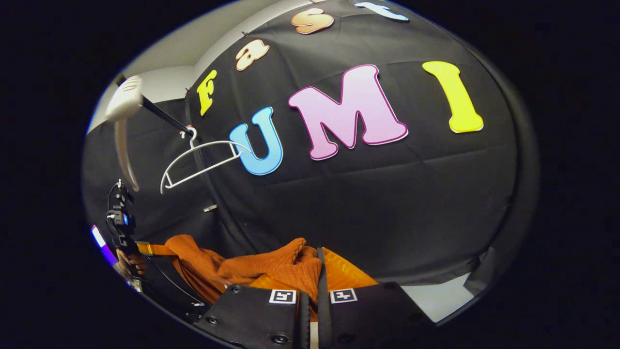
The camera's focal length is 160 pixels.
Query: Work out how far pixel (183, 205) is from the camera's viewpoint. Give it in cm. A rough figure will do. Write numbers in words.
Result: Seventy-seven centimetres
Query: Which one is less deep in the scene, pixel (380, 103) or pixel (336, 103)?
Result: Pixel (380, 103)
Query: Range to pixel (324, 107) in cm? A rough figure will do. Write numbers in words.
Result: Forty-five centimetres
